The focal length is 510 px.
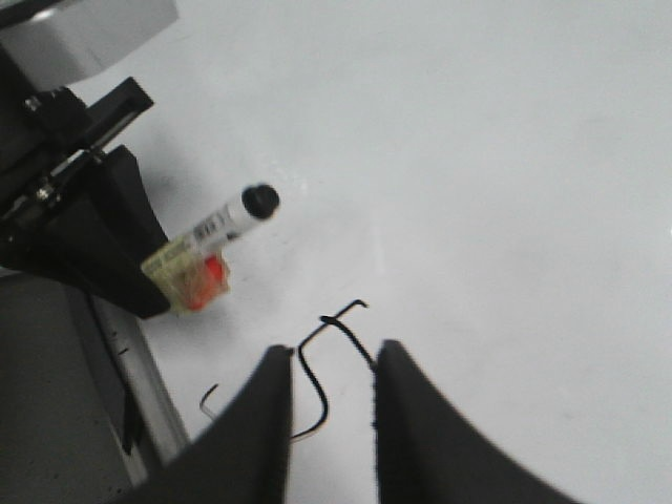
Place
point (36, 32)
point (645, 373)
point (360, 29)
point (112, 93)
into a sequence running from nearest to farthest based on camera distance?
1. point (36, 32)
2. point (645, 373)
3. point (112, 93)
4. point (360, 29)

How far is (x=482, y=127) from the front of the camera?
0.962 ft

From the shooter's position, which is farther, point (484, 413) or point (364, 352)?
point (364, 352)

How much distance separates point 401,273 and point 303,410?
0.206m

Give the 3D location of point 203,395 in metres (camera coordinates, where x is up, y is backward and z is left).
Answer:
(-0.092, -0.308, 0.082)

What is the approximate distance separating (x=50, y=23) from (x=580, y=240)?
245 mm

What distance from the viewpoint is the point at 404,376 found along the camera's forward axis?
3.66 inches

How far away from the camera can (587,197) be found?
0.262 meters

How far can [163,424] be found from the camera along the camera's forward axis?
0.306 m

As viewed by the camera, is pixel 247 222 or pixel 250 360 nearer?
pixel 247 222

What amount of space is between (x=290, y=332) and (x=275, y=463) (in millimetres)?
233

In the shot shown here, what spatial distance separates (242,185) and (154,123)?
9.6cm

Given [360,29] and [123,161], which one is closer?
[123,161]

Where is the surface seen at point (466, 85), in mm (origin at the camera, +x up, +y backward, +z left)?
(91, -304, -74)

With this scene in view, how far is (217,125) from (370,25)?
0.407 feet

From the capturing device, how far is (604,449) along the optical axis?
0.231m

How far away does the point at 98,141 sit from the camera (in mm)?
244

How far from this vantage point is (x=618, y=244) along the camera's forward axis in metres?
0.251

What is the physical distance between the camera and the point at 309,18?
363mm

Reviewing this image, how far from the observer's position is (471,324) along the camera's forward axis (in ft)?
0.869

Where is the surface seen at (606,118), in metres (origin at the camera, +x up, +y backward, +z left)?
(0.064, -0.270, -0.139)

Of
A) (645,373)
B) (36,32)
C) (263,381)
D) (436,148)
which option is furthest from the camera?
(436,148)

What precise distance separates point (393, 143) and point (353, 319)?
0.108 metres
